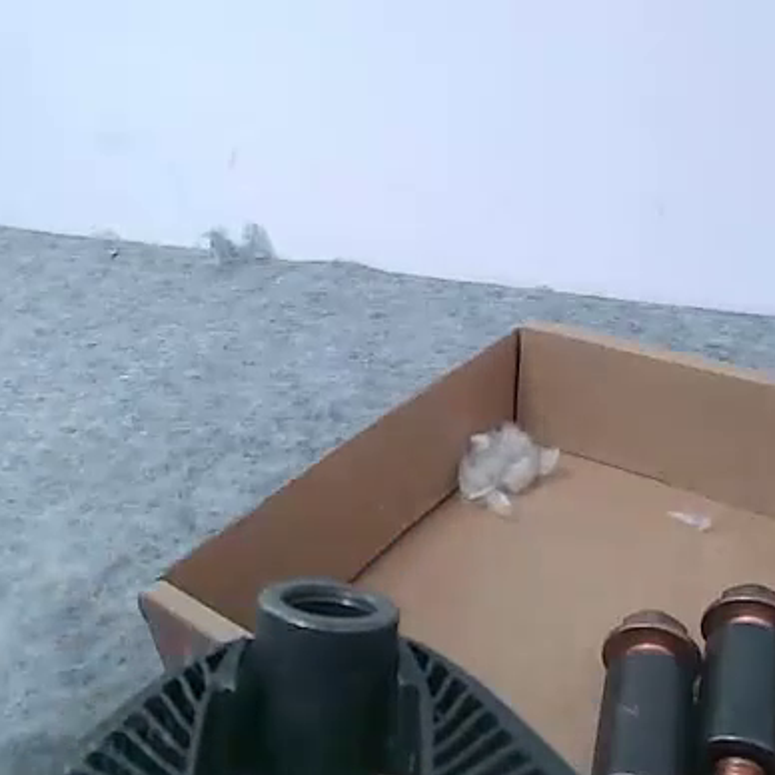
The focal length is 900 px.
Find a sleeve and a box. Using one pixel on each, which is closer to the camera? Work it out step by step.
Sleeve: at (318, 740), depth ≈ 12.0 cm
Box: at (512, 582), depth ≈ 26.5 cm
Compare the depths: 12.0 < 26.5
Closer: sleeve
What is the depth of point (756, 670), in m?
0.209
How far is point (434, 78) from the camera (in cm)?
40.4
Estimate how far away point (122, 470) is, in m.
0.339
